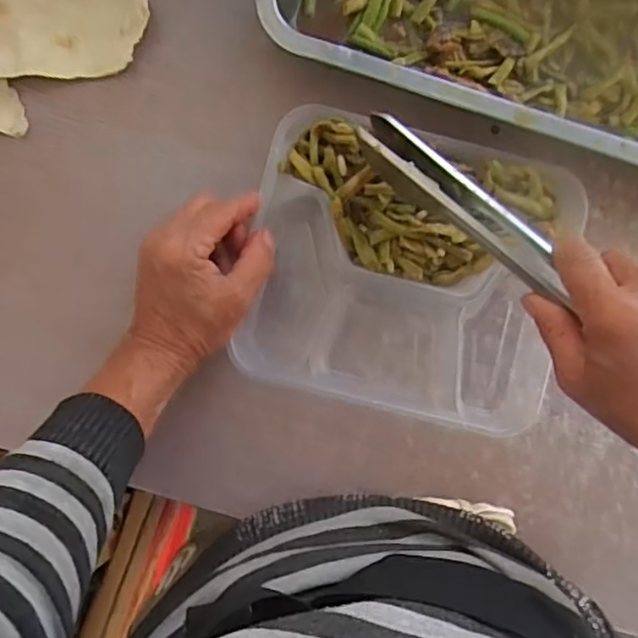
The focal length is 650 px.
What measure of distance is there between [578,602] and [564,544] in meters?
0.099

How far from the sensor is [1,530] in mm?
293

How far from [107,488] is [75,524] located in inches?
1.05

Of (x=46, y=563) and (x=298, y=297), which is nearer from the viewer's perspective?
(x=46, y=563)

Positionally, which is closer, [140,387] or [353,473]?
[140,387]

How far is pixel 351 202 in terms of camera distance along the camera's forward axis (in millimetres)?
432

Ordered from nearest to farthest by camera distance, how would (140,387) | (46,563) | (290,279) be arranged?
(46,563) < (140,387) < (290,279)

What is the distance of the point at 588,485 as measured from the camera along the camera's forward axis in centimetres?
44.5

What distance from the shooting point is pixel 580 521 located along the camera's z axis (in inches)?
17.52

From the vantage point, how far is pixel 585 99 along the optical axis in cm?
43.7

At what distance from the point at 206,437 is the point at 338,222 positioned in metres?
0.170

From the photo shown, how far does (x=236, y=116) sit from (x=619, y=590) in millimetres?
428

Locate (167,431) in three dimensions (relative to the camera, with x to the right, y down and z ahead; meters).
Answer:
(-0.101, 0.075, 0.431)

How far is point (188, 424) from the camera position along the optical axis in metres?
0.434

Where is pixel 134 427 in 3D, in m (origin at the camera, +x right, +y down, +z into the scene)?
(-0.104, 0.061, 0.363)

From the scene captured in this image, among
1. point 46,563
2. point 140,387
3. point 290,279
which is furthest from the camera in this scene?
point 290,279

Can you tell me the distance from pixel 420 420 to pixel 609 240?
0.185 meters

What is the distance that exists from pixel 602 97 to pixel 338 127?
180 mm

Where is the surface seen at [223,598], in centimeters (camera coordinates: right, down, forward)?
(-4.7, 13.9, 32.1)

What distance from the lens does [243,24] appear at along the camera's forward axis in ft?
1.484

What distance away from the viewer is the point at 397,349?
44.7cm

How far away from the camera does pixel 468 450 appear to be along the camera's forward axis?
1.466 ft
